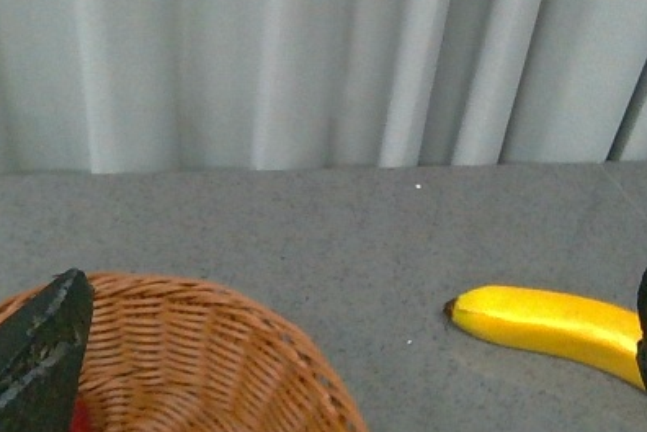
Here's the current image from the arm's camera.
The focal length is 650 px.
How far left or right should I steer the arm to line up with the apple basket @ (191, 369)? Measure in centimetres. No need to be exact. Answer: Left by 7 cm.
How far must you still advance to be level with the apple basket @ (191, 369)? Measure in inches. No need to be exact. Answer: Approx. 7 in.
